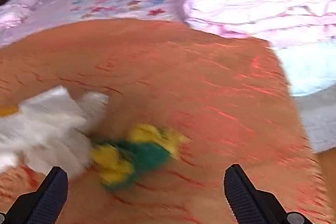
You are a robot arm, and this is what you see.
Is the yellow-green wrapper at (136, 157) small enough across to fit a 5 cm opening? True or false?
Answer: true
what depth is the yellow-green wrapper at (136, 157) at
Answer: 16.6 cm
